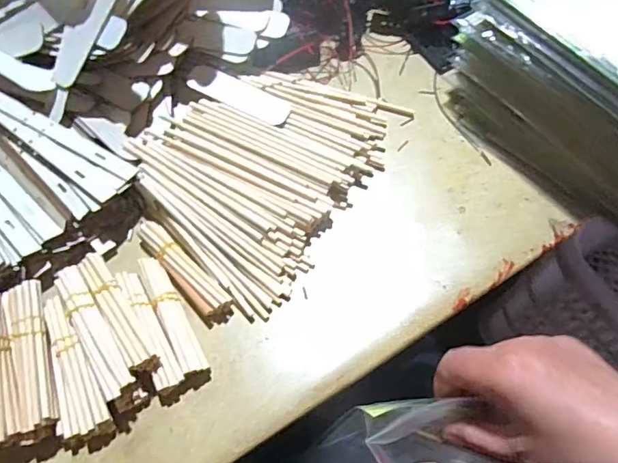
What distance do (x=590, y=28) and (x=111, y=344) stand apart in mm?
424

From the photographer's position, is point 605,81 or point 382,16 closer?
point 605,81

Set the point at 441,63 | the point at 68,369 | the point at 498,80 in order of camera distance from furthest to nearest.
the point at 441,63 → the point at 498,80 → the point at 68,369

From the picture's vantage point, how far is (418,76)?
0.490m

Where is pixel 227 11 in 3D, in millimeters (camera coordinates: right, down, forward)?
(-79, -216, 474)

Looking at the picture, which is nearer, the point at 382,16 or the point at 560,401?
the point at 560,401

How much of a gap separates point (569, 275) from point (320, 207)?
0.295m

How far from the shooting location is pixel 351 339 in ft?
1.215

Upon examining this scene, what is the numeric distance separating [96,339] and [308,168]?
0.214 meters

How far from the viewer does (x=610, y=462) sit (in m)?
0.262

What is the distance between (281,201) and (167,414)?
184 mm

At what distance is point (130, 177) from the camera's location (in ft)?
1.314

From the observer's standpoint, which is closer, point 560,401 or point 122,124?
point 560,401

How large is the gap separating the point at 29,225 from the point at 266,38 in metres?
0.270

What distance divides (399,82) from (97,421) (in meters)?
0.398

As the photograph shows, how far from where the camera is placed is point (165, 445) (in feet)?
1.113

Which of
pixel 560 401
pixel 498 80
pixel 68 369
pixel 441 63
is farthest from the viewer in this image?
pixel 441 63

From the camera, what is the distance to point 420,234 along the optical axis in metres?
0.412

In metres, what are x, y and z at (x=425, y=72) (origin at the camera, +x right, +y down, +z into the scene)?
(0.119, -0.162, 0.492)

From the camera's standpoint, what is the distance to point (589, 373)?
0.290m

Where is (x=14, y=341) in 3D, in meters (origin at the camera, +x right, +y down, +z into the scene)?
(-0.208, 0.077, 0.341)

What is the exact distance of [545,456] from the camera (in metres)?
0.283

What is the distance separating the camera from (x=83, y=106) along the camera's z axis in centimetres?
44.0
